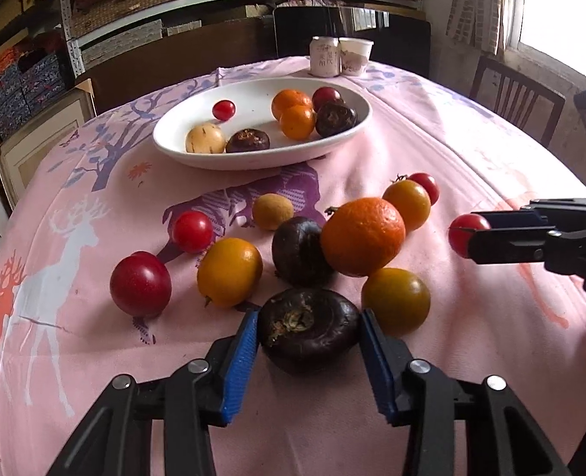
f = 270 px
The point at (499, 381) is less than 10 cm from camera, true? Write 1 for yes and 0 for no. 1
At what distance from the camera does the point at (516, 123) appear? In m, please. 0.611 m
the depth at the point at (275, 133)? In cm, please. 28.4 cm
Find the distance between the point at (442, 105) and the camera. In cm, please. 35.7 cm
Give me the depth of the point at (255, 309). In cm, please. 14.9 cm
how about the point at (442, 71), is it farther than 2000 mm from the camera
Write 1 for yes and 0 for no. 0
